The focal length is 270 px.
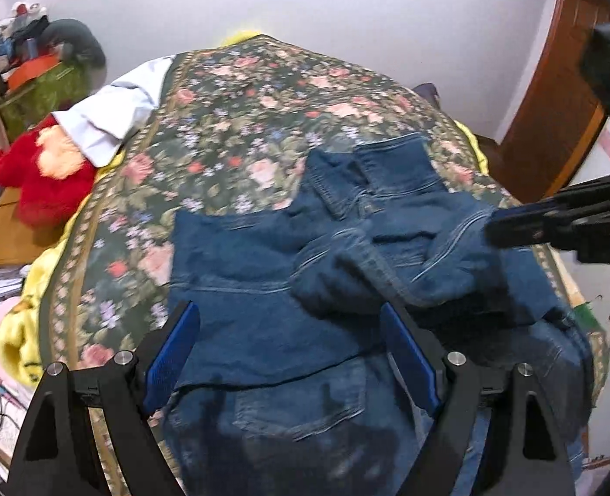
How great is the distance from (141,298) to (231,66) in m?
0.61

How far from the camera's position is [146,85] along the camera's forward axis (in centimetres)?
49.9

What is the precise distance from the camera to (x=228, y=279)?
283 mm

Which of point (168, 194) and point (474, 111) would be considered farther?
point (474, 111)

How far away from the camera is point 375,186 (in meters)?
0.36

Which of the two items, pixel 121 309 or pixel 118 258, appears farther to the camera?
pixel 118 258

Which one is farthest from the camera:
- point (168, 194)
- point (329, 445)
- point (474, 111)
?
point (474, 111)

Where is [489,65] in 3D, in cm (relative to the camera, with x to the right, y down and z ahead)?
(140.0, -130.0, 126.8)

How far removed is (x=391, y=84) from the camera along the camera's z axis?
2.022 feet

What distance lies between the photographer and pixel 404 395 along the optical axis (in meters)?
0.19

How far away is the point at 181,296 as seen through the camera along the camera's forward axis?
9.70 inches

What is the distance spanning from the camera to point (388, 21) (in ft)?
3.51

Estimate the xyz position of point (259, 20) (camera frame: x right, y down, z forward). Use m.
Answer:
(-0.222, -1.191, 1.012)

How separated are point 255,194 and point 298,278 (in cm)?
16.1

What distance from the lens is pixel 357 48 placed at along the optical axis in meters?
1.22

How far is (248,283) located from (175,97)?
459 millimetres

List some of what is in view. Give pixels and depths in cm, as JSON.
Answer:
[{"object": "bed", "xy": [220, 135], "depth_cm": 39.2}]

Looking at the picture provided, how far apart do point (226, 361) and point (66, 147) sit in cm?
47.7
